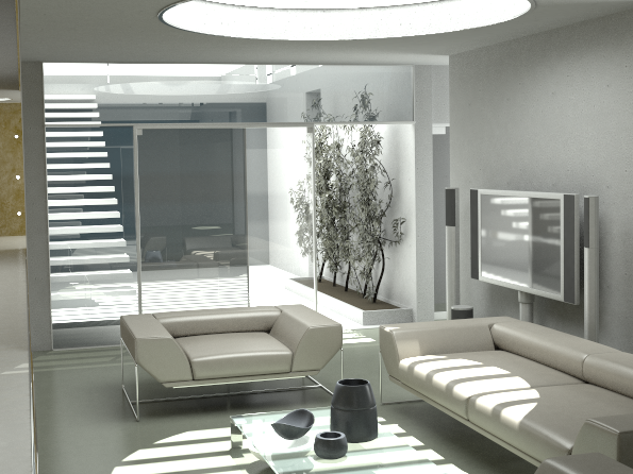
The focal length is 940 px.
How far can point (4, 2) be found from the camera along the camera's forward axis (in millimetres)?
8858

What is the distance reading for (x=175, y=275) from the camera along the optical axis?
909 centimetres

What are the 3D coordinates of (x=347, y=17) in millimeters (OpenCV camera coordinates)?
(243, -1739, 7437)

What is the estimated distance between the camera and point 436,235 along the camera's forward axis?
10.1 meters

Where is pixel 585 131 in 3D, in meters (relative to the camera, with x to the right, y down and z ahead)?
(1.94, -0.76, 6.85)

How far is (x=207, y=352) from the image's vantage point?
656 centimetres

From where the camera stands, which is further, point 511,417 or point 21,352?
point 21,352

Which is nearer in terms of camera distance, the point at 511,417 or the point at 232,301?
the point at 511,417

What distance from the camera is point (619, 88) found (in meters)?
6.45

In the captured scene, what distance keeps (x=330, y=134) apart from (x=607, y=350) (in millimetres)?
7190

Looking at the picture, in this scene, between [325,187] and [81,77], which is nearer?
[81,77]

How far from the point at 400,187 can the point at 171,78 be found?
9.11 feet

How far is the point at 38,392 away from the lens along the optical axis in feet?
23.6

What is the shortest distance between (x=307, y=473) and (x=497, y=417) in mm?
1076

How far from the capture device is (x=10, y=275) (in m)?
14.8

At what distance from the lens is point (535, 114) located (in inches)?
295

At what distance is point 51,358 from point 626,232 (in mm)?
5027

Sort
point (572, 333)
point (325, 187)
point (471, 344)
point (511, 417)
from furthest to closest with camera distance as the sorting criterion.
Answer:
point (325, 187), point (572, 333), point (471, 344), point (511, 417)

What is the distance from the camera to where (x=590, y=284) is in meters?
6.30

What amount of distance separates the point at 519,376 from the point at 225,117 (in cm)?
453

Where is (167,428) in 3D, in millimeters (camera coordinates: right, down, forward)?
(-978, 1258, 6189)

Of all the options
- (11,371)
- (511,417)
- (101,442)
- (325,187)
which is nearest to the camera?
(511,417)

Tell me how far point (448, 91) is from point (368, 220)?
5.73 feet
